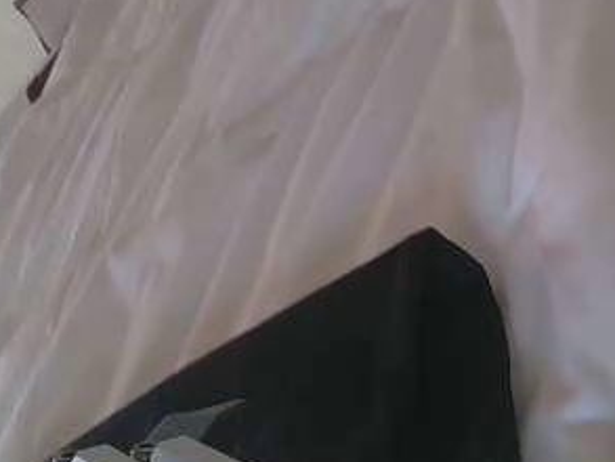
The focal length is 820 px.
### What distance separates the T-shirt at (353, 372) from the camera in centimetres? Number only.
27.2

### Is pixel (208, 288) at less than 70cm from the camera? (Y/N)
Y.

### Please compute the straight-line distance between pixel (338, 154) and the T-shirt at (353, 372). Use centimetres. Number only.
14.7

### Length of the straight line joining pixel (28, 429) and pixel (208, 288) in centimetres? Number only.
17.7

